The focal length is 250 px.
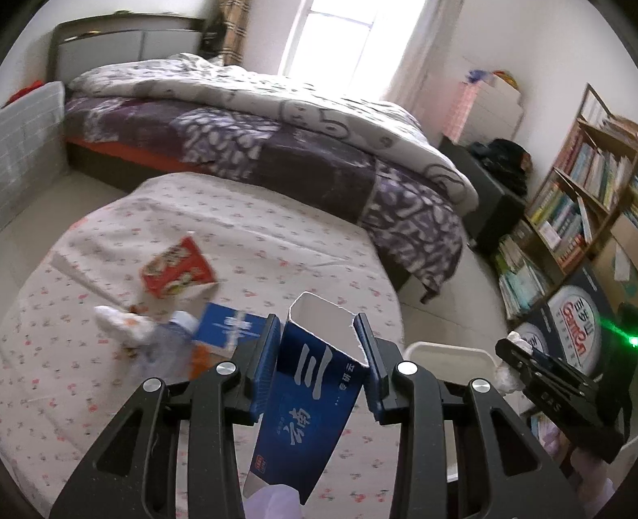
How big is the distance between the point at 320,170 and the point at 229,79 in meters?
0.996

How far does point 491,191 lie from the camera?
1060 mm

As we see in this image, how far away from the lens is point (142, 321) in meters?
0.217

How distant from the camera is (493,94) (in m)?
1.284

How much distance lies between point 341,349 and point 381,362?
0.016 meters

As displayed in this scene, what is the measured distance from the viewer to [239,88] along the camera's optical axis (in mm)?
637

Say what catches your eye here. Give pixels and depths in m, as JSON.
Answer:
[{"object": "blue-and-white carton", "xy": [229, 328], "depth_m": 0.268}, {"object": "red snack box", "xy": [176, 271], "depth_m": 0.268}, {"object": "flowered table", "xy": [245, 246], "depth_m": 0.380}, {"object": "white wad", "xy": [119, 323], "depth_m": 0.180}, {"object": "dark blue paper carton", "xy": [306, 405], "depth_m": 0.085}, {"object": "purple patterned quilt", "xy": [278, 157], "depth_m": 0.524}]

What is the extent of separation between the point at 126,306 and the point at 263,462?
0.926 feet

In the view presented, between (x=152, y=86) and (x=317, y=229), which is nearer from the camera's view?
(x=317, y=229)

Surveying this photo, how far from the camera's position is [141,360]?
0.713 ft

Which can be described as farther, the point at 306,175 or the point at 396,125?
the point at 396,125

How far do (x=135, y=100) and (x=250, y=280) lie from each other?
2.977 feet

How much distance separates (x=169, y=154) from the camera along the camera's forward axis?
22.11 inches

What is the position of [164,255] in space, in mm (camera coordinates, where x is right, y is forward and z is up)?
(-185, 259, 5)

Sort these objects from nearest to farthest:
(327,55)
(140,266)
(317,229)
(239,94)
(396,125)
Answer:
(140,266) < (317,229) < (239,94) < (396,125) < (327,55)

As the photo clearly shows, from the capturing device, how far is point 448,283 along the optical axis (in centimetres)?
93.7

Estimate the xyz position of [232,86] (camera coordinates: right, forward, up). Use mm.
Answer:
(-282, 641, 563)

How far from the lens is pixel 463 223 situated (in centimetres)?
138.8
